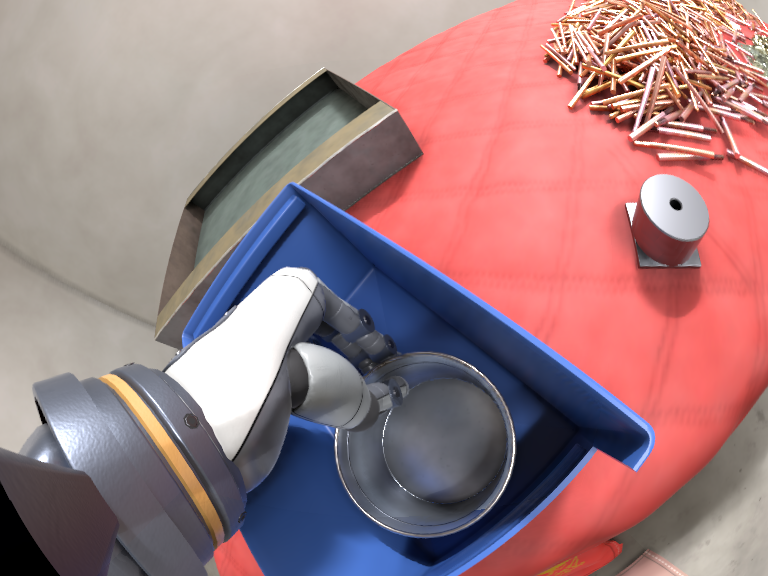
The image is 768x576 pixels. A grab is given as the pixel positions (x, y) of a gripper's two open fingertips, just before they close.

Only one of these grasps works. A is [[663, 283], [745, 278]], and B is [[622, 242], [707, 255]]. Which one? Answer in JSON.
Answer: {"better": "B", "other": "slips"}

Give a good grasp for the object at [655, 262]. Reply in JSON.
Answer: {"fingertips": [[623, 246], [710, 241]]}

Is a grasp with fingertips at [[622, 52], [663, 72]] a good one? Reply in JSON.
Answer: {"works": false, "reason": "misses"}

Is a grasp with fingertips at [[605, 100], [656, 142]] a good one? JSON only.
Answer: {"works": false, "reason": "off_balance"}

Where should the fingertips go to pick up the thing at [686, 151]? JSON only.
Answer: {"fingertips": [[646, 68], [688, 96]]}

